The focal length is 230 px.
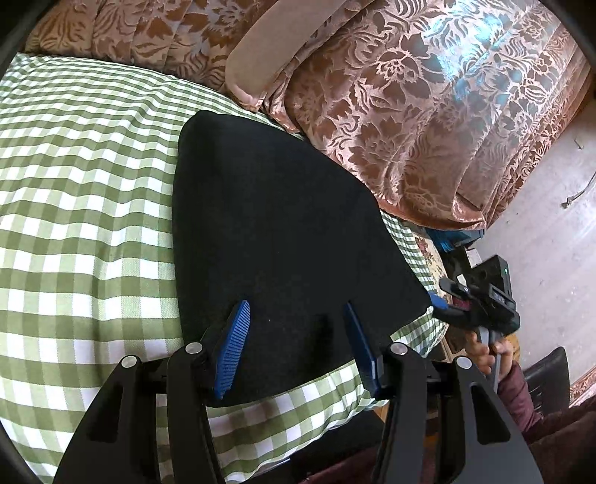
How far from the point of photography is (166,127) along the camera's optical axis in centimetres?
22.5

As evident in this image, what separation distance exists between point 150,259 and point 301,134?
447 mm

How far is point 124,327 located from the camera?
107mm

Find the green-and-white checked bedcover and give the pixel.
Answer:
(82,209)

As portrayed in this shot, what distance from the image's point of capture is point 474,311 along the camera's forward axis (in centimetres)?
25.4

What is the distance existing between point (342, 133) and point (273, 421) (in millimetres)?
519

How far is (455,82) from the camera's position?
36.0 centimetres

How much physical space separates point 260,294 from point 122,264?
0.10 metres

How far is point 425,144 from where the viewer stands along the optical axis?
519 millimetres

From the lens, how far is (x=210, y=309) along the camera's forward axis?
0.392 ft

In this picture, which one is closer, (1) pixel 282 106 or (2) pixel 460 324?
(2) pixel 460 324

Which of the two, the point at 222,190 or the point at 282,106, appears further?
the point at 282,106

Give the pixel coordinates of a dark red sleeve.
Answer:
(522,395)

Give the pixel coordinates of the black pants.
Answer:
(283,238)

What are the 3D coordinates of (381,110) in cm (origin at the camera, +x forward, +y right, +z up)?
(42.6, 18.5, 31.2)

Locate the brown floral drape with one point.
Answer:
(428, 123)

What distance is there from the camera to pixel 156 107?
0.23 metres

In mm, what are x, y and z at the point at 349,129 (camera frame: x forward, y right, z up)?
(461, 115, 270)

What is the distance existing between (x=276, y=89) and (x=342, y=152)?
0.21m

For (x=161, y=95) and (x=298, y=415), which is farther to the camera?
(x=161, y=95)

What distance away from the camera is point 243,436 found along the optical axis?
0.12 m
